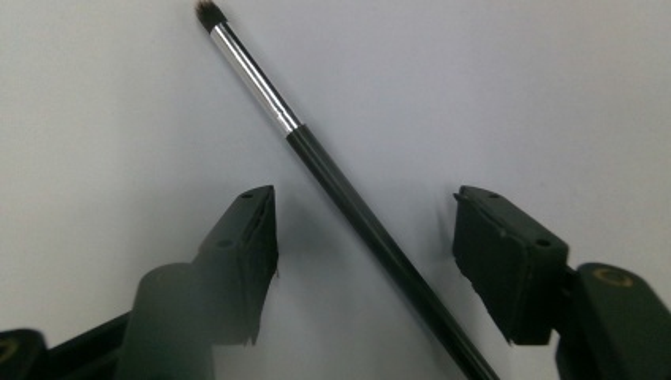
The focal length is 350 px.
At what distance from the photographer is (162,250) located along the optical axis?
4.23 inches

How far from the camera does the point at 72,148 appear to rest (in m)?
0.110

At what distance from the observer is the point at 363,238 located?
0.104 m

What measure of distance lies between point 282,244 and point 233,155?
0.032m

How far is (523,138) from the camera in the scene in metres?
0.107

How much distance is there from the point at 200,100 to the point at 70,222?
0.186 feet

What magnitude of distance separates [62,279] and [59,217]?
0.064ft

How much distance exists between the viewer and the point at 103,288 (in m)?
0.107

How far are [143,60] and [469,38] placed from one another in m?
0.105

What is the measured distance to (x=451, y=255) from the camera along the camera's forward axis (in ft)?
0.346

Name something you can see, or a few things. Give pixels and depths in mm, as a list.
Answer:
- untouched brush (348,203): 103 mm

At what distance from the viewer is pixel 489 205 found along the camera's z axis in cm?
7.7

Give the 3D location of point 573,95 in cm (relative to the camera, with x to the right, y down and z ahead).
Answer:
(7.5, -2.9, 10.8)

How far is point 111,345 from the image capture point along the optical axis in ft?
0.187

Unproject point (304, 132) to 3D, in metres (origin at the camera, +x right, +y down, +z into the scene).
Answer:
(-0.009, -0.017, 0.105)
